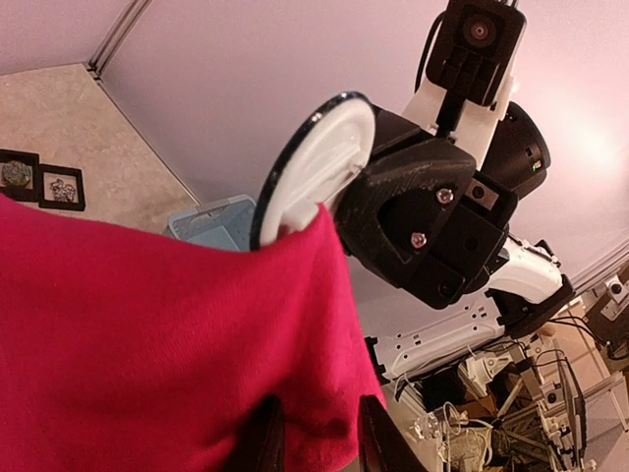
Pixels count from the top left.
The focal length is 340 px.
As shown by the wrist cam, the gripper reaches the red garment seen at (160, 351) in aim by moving up.
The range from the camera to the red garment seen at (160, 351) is 6.5 cm.
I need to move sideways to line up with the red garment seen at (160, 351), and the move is 3.2 cm left.
